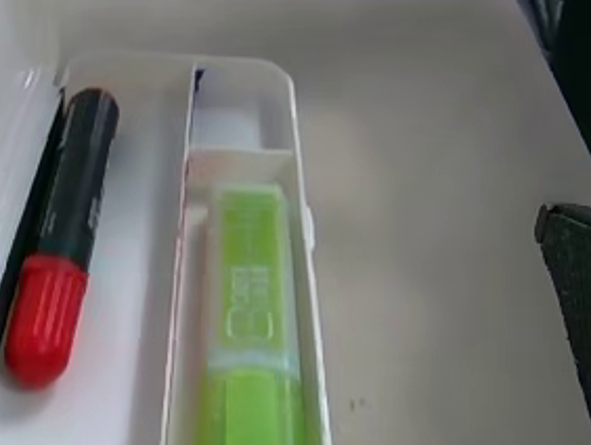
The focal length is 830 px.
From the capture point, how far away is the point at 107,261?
8.86 inches

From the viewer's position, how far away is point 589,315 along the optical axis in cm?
9.6

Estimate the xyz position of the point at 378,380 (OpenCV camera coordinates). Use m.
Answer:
(0.020, 0.039, 0.209)

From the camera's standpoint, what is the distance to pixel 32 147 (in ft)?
0.816

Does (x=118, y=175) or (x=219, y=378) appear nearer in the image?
(x=219, y=378)

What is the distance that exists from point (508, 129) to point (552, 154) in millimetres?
18

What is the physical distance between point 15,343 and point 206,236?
65 mm

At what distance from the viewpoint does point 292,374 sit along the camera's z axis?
19.4cm

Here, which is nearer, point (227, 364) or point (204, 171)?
point (227, 364)

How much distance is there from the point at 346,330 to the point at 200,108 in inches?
4.01

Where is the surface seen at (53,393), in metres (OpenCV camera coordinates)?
(-0.056, 0.040, 0.190)

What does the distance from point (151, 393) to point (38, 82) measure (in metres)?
0.133

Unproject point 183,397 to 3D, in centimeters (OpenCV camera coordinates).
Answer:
(-2.7, 4.1, 19.5)

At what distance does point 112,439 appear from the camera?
18.3 cm

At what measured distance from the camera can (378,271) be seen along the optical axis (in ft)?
0.782

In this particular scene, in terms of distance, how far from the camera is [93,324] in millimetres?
208

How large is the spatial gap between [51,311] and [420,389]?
0.091 metres

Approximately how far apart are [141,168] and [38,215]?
0.129 feet

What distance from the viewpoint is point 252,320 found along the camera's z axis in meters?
0.204

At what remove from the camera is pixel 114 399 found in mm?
192
